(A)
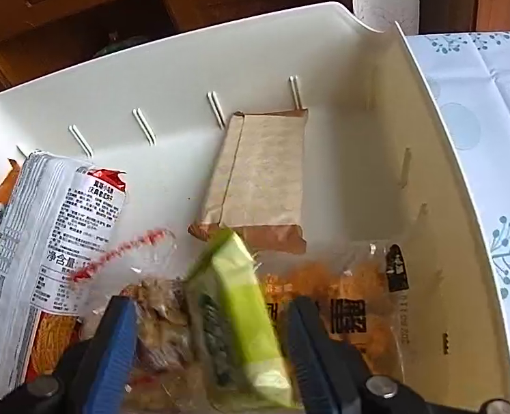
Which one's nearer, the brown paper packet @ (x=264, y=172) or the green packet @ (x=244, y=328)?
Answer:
the green packet
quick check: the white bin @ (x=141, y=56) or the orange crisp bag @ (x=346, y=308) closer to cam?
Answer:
the orange crisp bag
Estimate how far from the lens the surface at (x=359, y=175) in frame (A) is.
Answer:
0.266 metres
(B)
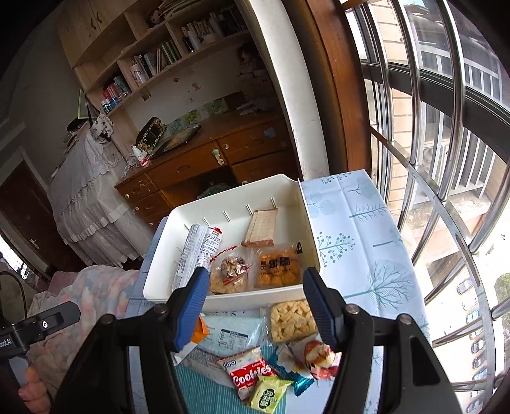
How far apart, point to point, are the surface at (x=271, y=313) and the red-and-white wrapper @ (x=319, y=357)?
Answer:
0.110 metres
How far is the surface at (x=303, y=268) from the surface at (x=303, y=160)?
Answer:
0.471 metres
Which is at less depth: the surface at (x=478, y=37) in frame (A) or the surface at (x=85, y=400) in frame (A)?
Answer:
the surface at (x=85, y=400) in frame (A)
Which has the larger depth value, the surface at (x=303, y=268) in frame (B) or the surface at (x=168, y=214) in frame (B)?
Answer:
the surface at (x=168, y=214) in frame (B)
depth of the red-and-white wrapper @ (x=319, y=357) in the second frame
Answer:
0.168 metres
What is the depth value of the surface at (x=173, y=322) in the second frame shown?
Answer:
0.074 metres
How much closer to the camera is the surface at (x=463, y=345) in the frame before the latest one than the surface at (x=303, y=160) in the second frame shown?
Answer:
0.502 metres
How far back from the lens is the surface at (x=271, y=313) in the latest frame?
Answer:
0.267 metres
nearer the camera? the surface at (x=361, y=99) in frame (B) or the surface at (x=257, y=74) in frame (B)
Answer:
the surface at (x=361, y=99) in frame (B)
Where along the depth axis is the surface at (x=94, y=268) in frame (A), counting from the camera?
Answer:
0.210 metres
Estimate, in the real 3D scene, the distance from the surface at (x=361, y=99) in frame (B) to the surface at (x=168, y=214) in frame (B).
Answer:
1.261 metres
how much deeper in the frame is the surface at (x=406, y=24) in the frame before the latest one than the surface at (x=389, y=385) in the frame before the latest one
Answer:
0.491 metres
